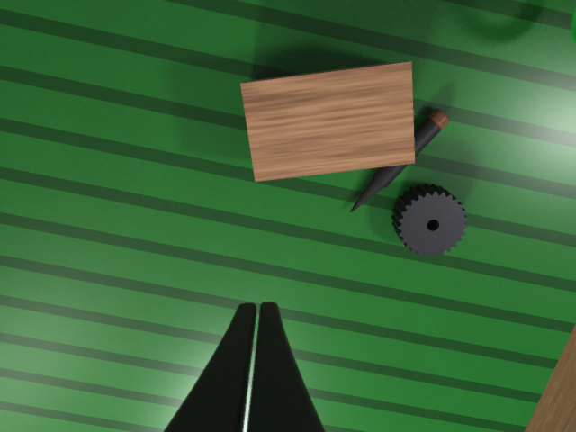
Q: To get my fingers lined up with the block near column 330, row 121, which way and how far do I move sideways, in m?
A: 0.032 m to the right.
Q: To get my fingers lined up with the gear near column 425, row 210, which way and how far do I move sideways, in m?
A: 0.099 m to the right.
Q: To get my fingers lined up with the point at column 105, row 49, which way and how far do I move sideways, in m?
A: 0.106 m to the left.
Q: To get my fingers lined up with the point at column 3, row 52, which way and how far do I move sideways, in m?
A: 0.171 m to the left.
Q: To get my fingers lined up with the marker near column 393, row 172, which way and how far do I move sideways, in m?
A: 0.079 m to the right.
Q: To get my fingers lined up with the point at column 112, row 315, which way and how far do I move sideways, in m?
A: 0.125 m to the left.
